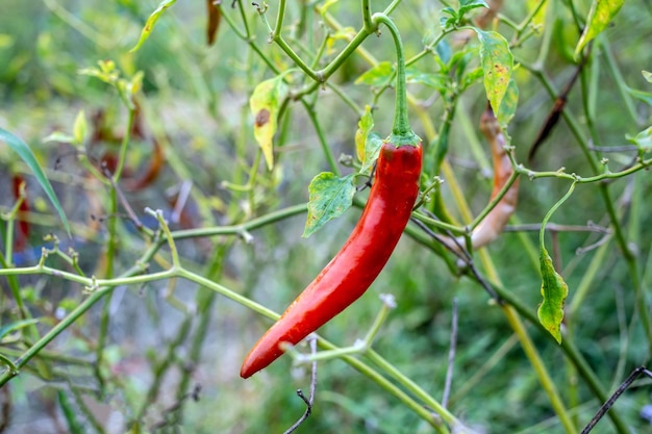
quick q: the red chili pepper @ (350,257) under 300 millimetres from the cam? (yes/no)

No

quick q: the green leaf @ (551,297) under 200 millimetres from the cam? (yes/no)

No

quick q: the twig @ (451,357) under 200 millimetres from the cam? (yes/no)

No

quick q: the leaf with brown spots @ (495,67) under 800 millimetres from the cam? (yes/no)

Yes

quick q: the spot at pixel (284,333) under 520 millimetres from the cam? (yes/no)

Yes

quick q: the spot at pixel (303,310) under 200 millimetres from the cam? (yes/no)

No

